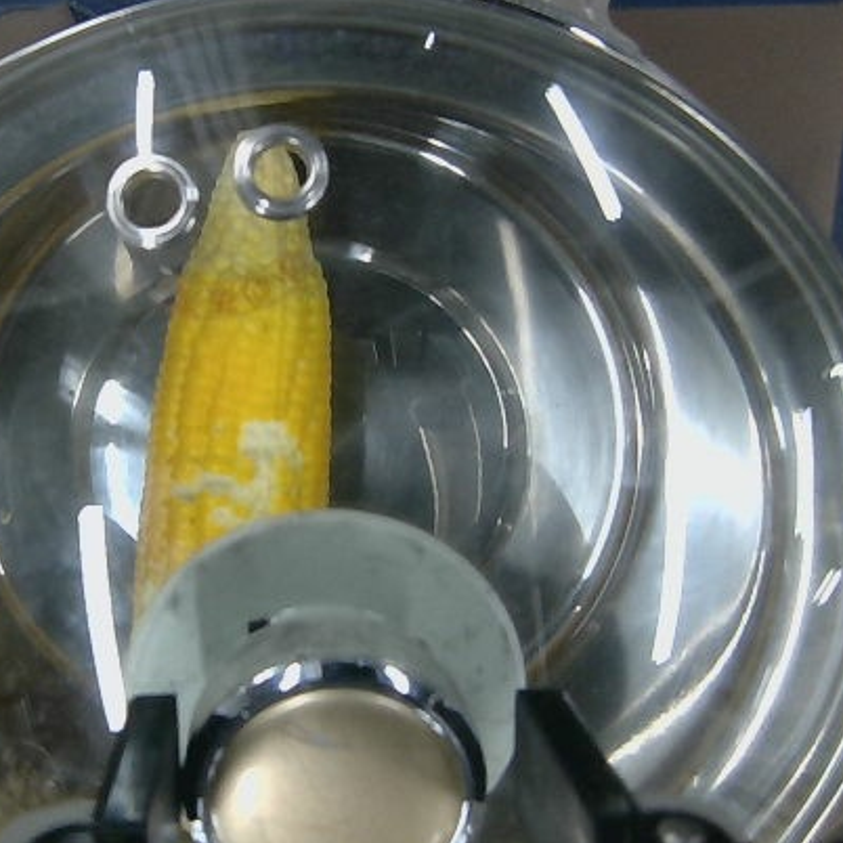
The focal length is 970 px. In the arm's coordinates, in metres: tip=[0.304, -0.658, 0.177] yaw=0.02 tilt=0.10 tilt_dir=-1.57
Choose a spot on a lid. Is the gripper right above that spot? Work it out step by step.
Lid: at (613, 376)
Spot straight below the gripper: (348, 749)
Error right in the picture: about 0.081 m
Error up in the picture: about 0.041 m
Picture right, in the arm's axes = (cos(yaw), sin(yaw)) = (cos(0.02), sin(0.02)) = (1.000, 0.020)
Picture up, in the arm's axes = (-sin(yaw), cos(yaw)) = (-0.020, 1.000)
Move = error right * picture right + error up * picture up = 0.081 * (1.000, 0.020) + 0.041 * (-0.020, 1.000) = (0.080, 0.043) m
Target = tip + move = (0.304, -0.658) + (0.080, 0.043) = (0.384, -0.615) m
Distance to move = sqrt(0.080^2 + 0.043^2) = 0.091 m
Lined up (within 0.02 m)? 0.091 >= 0.02, so no
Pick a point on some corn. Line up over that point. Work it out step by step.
Corn: at (240, 433)
Spot straight below the gripper: (348, 749)
Error right in the picture: about -0.020 m
Error up in the picture: about 0.034 m
Picture right, in the arm's axes = (cos(yaw), sin(yaw)) = (cos(0.02), sin(0.02)) = (1.000, 0.020)
Picture up, in the arm's axes = (-sin(yaw), cos(yaw)) = (-0.020, 1.000)
Move = error right * picture right + error up * picture up = -0.020 * (1.000, 0.020) + 0.034 * (-0.020, 1.000) = (-0.021, 0.034) m
Target = tip + move = (0.304, -0.658) + (-0.021, 0.034) = (0.283, -0.624) m
Distance to move = sqrt((-0.021)^2 + 0.034^2) = 0.040 m
Lined up to begin with (within 0.02 m)? 0.040 >= 0.02, so no
